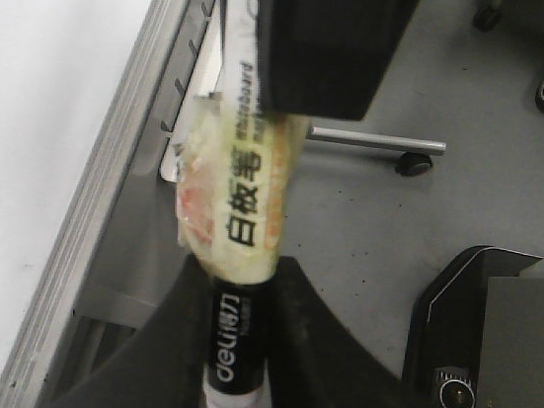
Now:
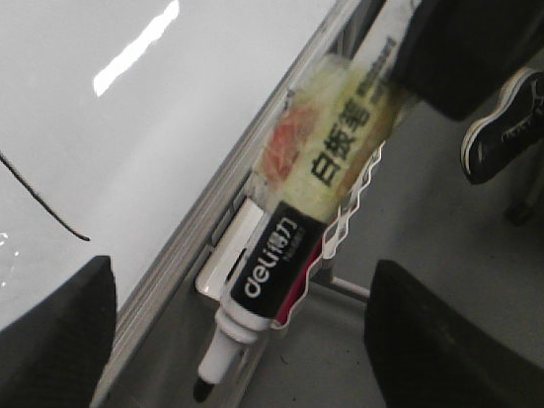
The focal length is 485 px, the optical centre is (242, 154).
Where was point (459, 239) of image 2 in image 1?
[430, 59]
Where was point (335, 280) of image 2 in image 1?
[315, 130]
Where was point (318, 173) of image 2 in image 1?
moved
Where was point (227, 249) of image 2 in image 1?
[184, 131]
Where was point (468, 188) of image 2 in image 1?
[432, 3]
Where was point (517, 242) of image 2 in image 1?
[488, 47]
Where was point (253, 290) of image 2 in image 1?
moved
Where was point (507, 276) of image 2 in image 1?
[481, 83]
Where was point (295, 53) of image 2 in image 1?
out of view
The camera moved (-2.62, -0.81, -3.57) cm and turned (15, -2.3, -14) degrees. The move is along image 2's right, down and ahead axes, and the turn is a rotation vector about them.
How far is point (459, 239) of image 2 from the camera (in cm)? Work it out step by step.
Same point in image 1: (430, 59)
Lens distortion: small
Corrected for the turn = (430, 59) rotated by (-15, 2.3, 14) degrees = (454, 237)
Shift in x = 454 - 459 = -5 px, too small to triangulate
Depth by eye ≈ 127.6 cm
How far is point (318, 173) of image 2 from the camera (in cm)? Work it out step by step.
Same point in image 1: it moved, so can't triangulate
Depth by eye ≈ 12.4 cm
